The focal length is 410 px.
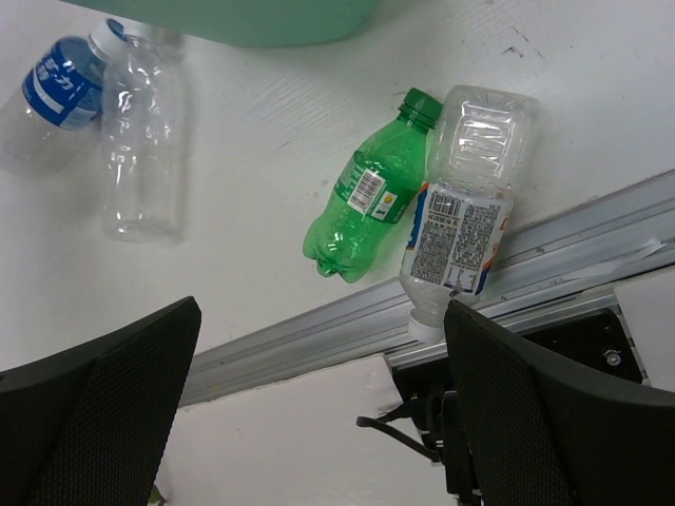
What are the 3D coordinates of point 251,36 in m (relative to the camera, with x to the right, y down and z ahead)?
(-0.068, -0.177, 0.324)

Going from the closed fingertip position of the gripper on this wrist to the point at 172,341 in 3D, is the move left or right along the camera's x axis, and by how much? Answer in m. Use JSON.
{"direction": "left", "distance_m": 0.045}

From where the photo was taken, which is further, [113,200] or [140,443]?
[113,200]

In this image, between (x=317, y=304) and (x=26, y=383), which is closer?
(x=26, y=383)

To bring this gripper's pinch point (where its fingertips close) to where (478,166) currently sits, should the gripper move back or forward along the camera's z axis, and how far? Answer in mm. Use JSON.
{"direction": "forward", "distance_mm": 133}

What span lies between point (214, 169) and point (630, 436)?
41.4 centimetres

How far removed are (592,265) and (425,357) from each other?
0.540ft

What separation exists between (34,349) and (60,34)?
1.428 ft

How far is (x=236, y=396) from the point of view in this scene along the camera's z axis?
0.49m

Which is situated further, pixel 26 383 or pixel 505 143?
pixel 505 143

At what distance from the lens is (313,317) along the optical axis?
1.404 ft

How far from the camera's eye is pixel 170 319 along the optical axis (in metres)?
0.13

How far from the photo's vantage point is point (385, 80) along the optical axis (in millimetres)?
340

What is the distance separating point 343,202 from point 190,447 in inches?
16.21

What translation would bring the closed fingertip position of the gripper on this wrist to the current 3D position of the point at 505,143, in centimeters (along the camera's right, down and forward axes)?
(12.1, -9.6, 13.1)

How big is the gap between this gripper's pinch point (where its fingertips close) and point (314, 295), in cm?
26.8

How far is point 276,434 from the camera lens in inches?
18.87

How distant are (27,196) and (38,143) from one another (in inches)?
2.96

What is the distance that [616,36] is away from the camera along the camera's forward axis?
28.1 centimetres

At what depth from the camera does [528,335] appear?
1.147ft

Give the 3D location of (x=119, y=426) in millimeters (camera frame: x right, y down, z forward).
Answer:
(-52, 40, 97)

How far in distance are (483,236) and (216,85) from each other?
28.3 centimetres

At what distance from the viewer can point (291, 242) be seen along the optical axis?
1.342 feet

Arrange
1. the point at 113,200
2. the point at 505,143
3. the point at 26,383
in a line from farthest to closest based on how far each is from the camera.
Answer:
the point at 113,200, the point at 505,143, the point at 26,383

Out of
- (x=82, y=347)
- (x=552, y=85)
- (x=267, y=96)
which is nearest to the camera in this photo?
(x=82, y=347)

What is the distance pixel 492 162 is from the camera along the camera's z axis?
0.28m

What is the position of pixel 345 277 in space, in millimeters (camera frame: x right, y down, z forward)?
(6, 16, 354)
